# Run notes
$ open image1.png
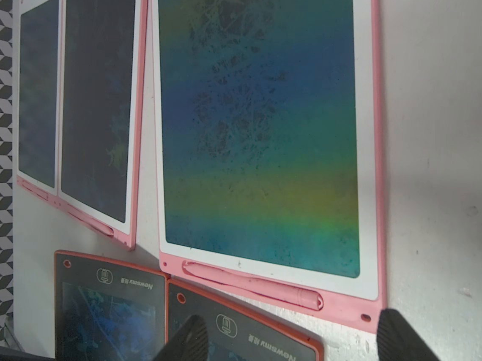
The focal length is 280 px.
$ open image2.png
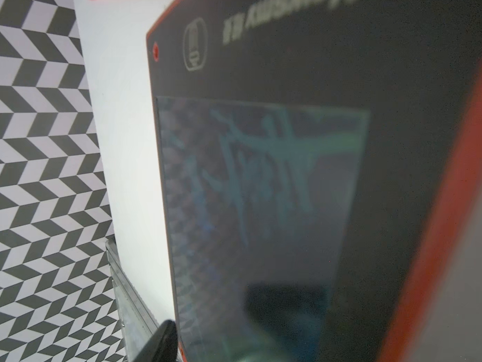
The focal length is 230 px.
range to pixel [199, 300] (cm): 11.2
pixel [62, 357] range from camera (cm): 43.4
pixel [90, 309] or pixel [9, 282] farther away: pixel [90, 309]
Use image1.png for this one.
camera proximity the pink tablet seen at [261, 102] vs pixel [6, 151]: pink tablet seen at [261, 102]
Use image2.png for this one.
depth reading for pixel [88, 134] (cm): 35.5
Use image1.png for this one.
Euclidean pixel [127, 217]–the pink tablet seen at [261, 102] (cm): 17.5
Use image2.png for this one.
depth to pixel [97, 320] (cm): 46.2
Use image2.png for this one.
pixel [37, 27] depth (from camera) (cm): 27.7
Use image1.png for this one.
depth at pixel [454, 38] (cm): 10.9
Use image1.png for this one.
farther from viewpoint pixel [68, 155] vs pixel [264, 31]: pixel [68, 155]
